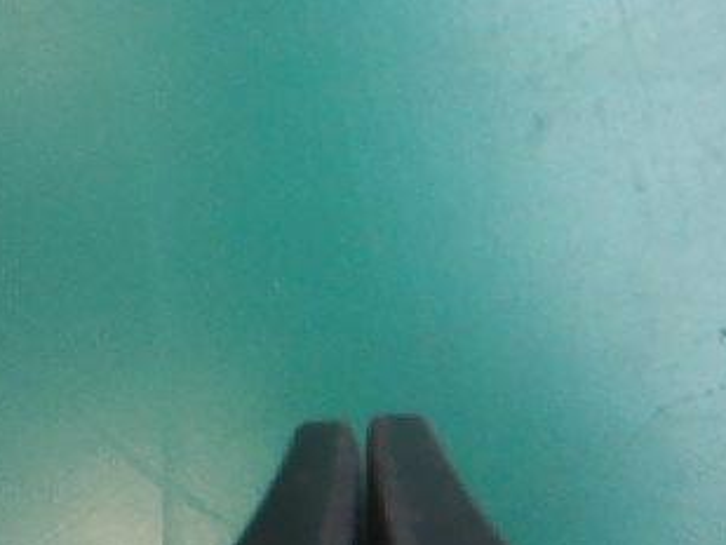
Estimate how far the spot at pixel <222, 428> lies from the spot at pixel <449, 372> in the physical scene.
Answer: It's about 7.1 cm.
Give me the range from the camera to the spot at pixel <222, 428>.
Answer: Maybe 35.2 cm.
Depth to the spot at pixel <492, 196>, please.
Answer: Estimated at 34.5 cm.
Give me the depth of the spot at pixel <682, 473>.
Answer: Somewhere near 32.9 cm.
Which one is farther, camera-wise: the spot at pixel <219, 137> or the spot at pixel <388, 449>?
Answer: Farther: the spot at pixel <219, 137>
